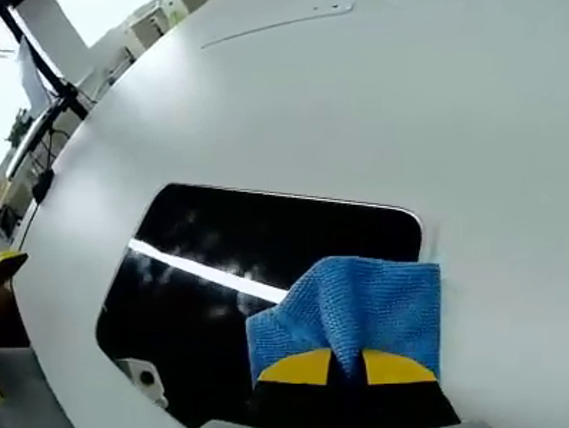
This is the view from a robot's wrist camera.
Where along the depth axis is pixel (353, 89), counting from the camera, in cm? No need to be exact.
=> I'd say 23 cm.
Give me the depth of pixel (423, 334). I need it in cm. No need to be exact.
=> About 11 cm from the camera.
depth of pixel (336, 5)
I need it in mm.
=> Its depth is about 372 mm.
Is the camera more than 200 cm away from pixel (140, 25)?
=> yep
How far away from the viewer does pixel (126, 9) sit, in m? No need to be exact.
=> Roughly 3.68 m from the viewpoint.
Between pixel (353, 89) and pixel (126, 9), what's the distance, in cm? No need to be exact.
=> It comes to 556 cm.
